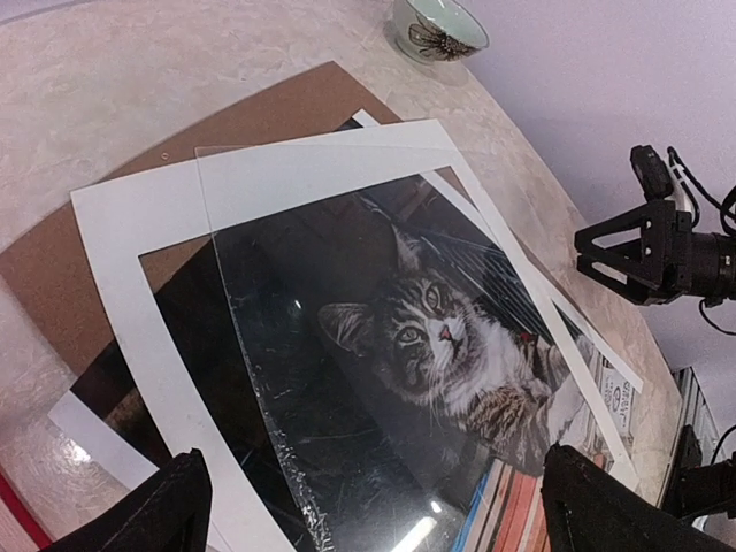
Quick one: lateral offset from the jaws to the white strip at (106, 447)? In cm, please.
To line the gripper up with the white strip at (106, 447), it needs to move 11.5 cm to the left.

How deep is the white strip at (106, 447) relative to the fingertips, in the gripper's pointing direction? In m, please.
The remaining forward travel before the fingers are even with the white strip at (106, 447) is 0.031 m.

